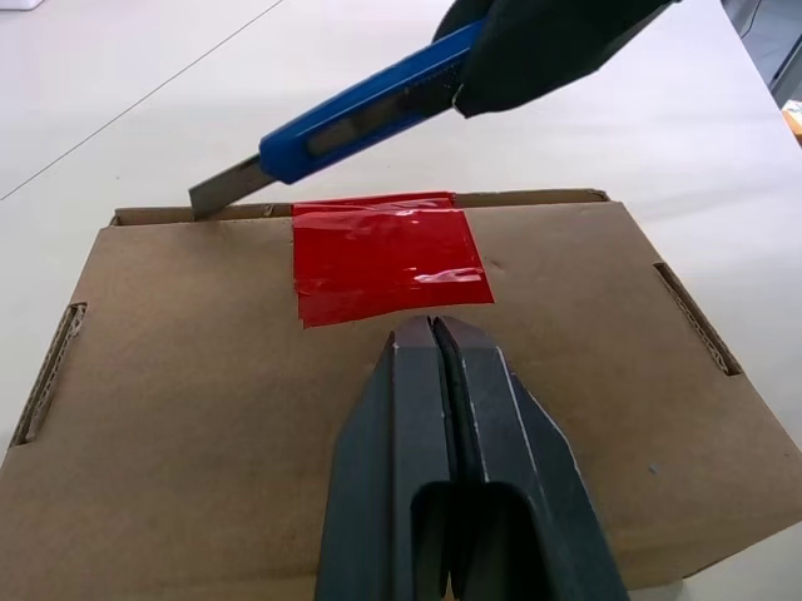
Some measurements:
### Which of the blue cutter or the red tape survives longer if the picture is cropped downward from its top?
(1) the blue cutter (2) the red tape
2

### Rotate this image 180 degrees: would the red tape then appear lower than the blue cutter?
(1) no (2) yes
1

